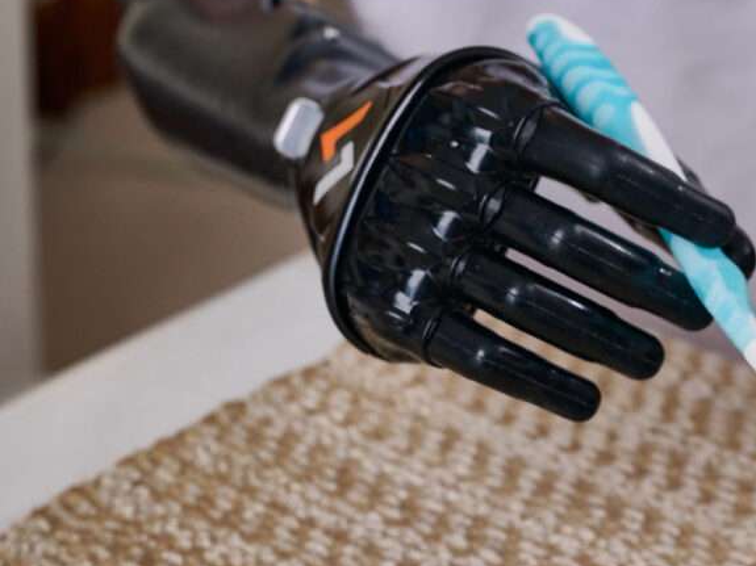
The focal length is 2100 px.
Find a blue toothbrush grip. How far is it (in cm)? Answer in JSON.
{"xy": [643, 138], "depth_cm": 62.9}
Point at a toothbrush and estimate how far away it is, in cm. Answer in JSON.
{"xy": [718, 277], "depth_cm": 60.9}
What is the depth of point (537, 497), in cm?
66.0
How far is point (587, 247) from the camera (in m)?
0.612
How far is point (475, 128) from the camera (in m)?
0.621
